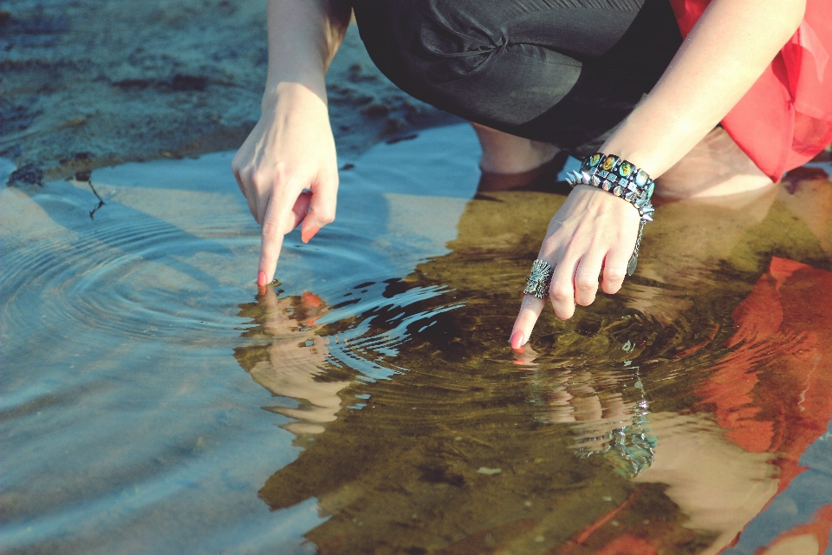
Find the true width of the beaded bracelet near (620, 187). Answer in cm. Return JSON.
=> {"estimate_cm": 7.2}
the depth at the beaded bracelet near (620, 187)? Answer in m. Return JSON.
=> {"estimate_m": 0.977}
